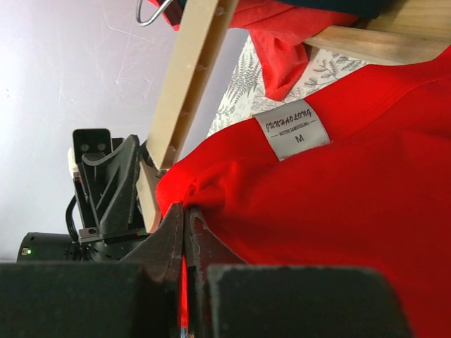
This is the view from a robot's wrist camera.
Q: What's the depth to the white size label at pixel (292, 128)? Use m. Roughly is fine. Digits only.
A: 0.16
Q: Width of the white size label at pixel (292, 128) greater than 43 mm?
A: No
